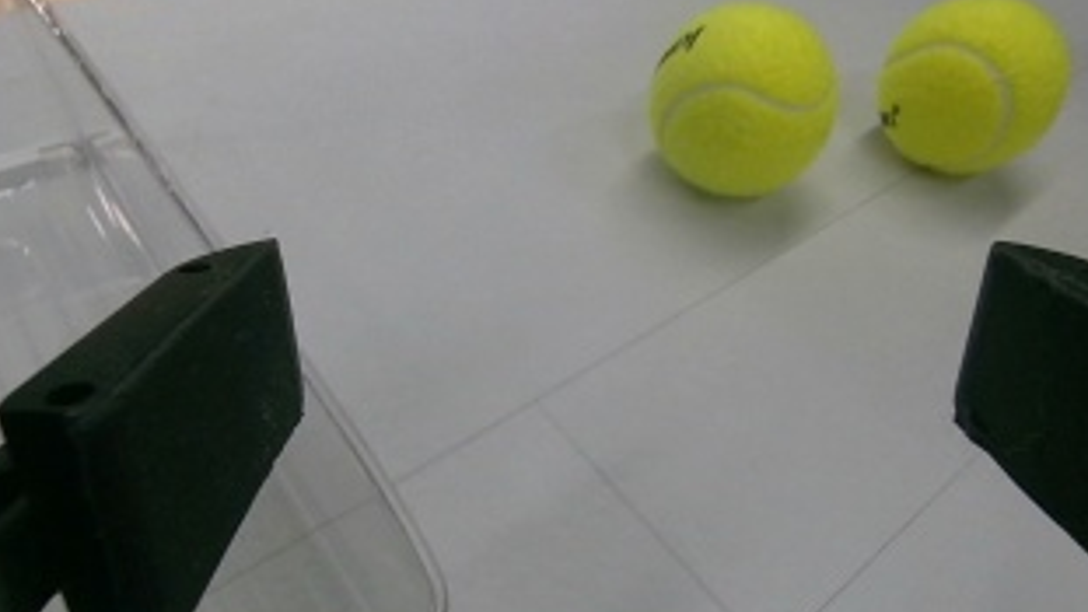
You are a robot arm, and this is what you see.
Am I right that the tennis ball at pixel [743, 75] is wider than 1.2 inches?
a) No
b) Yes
b) Yes

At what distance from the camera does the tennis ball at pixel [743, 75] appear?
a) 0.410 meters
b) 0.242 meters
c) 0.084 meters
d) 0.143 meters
b) 0.242 meters

